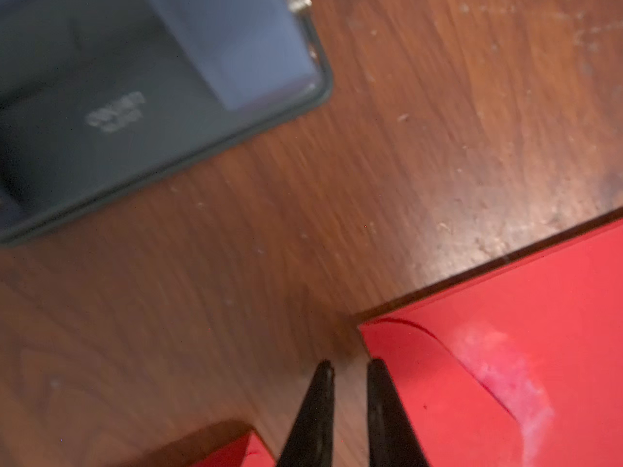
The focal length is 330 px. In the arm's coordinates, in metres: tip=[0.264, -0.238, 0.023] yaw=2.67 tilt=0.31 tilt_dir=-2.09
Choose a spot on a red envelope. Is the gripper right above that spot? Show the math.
Red envelope: at (562, 363)
Going straight down, the gripper lands at: (353, 343)
Error right in the picture ≈ 0.070 m
Error up in the picture ≈ -0.008 m
Picture right, in the arm's axes = (cos(yaw), sin(yaw)) = (cos(2.67), sin(2.67)) = (-0.891, 0.454)
Picture up, in the arm's axes = (-sin(yaw), cos(yaw)) = (-0.454, -0.891)
Move = error right × picture right + error up × picture up = 0.070 × (-0.891, 0.454) + (-0.008) × (-0.454, -0.891) = (-0.059, 0.039) m
Goal = tip + move = (0.264, -0.238) + (-0.059, 0.039) = (0.205, -0.199) m
Length of the move = √((-0.059)² + 0.039²) = 0.071 m
Lined up (within 0.02 m)? 0.071 ≥ 0.02, so no
